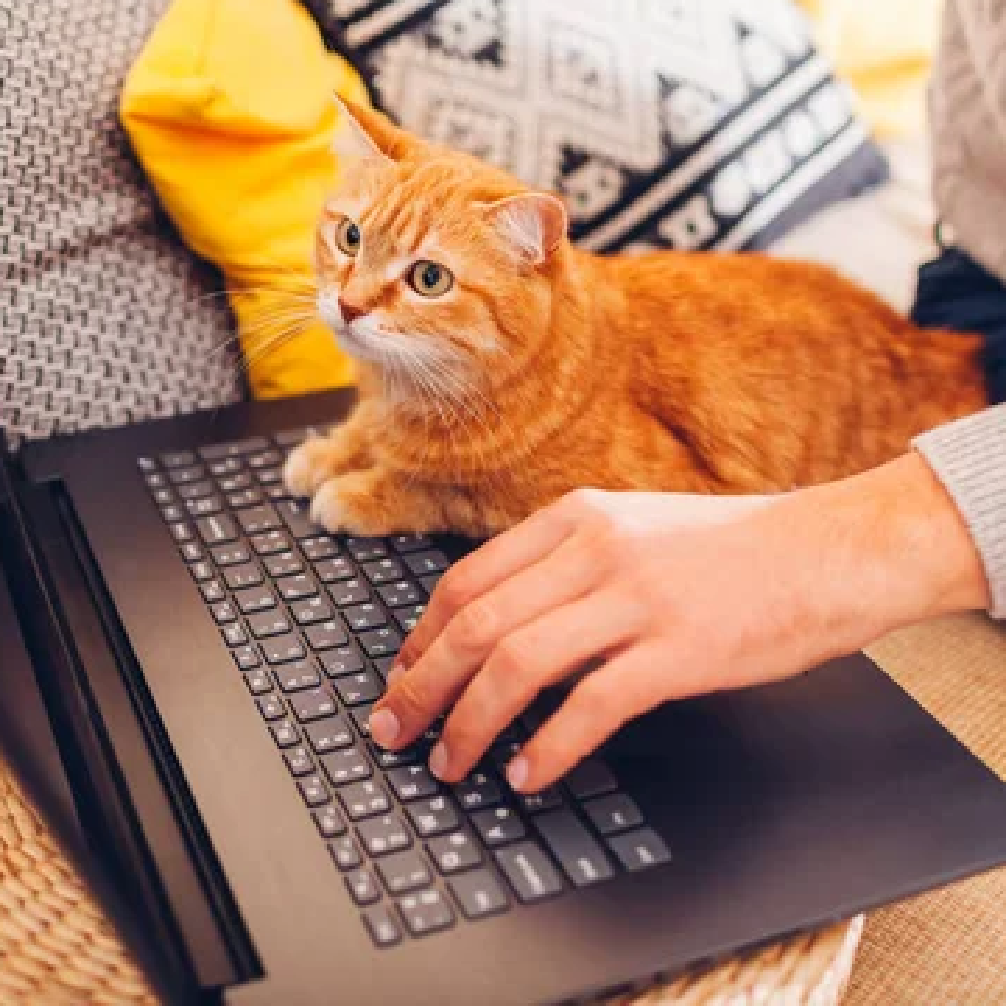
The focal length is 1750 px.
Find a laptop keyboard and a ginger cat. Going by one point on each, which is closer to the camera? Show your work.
Laptop keyboard: at (331, 691), depth ≈ 64.5 cm
Ginger cat: at (582, 356), depth ≈ 78.1 cm
Compare the depths: 64.5 < 78.1
Answer: laptop keyboard
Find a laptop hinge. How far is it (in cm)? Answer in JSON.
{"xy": [118, 741], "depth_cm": 63.1}
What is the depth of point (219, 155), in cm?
85.0
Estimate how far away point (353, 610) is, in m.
0.694
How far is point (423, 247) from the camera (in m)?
0.779
